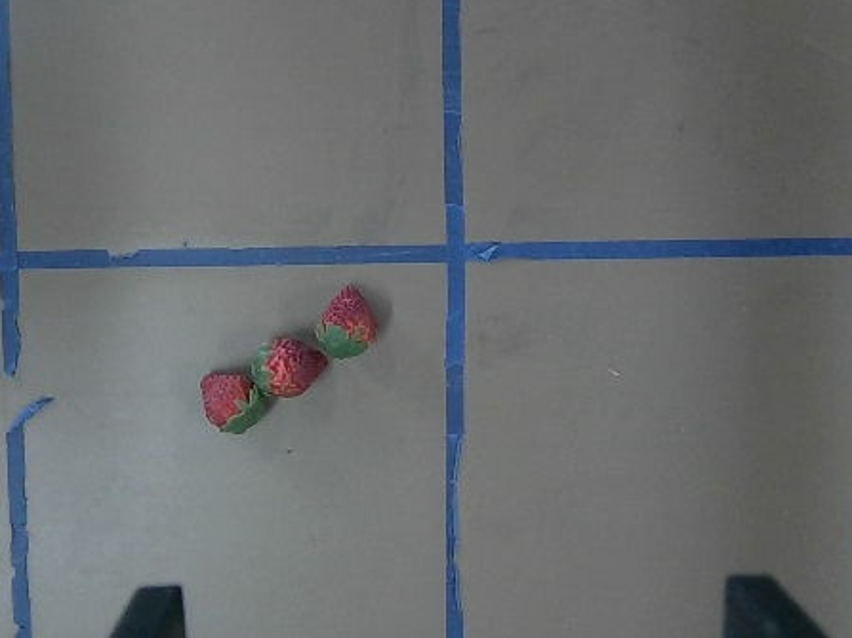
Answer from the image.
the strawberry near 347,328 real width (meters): 0.032
